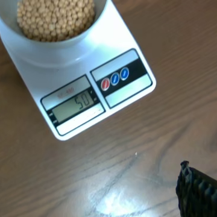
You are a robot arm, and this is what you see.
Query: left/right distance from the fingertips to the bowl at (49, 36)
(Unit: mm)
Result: Left: 40 mm
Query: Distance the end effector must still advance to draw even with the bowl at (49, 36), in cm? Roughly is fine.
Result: 16 cm
